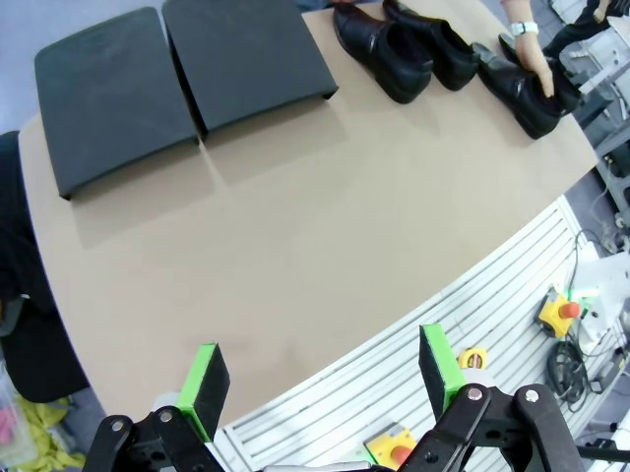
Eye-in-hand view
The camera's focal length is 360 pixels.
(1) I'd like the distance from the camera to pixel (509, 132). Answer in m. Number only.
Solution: 0.669
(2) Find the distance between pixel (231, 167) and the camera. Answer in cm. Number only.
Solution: 51.7
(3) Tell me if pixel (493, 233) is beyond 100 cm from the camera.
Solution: Nope.
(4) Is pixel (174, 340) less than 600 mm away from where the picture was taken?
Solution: Yep.
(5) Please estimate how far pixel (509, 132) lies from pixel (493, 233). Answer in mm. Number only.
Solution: 254
